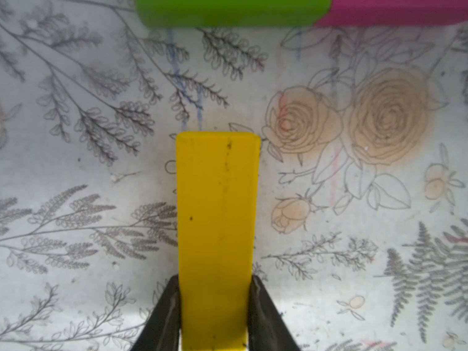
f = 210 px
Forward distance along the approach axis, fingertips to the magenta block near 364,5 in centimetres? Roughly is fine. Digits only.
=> 2
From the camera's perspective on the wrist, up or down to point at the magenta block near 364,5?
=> up
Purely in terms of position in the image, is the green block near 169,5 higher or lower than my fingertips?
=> higher
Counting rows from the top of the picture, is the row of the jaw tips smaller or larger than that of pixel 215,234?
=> larger
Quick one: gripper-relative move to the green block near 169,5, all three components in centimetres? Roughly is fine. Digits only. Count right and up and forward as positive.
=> (-1, +10, +1)
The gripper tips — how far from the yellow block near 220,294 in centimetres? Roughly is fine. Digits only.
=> 1
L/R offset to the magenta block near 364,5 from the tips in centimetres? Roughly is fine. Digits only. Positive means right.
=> +5
